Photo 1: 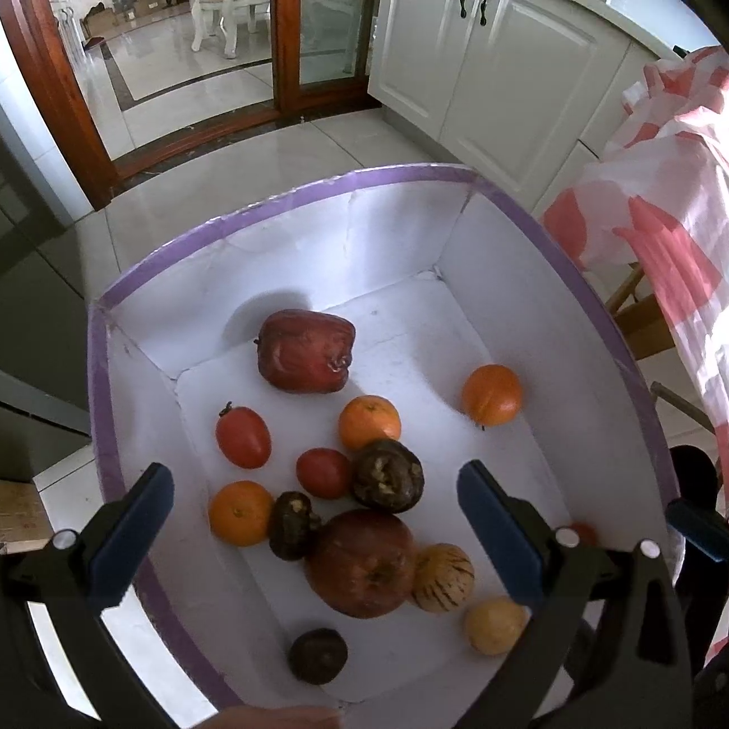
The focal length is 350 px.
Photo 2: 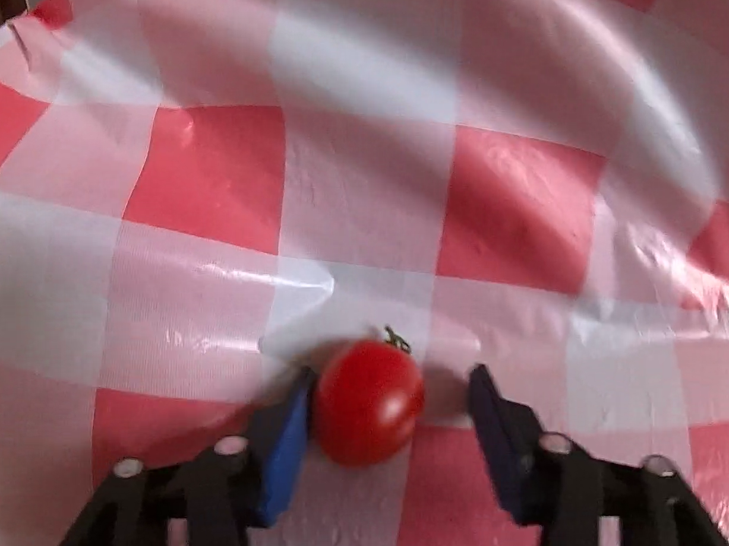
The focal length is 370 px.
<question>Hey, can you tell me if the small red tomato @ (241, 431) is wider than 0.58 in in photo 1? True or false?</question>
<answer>True</answer>
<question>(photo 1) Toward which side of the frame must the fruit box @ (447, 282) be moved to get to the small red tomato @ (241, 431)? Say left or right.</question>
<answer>Left</answer>
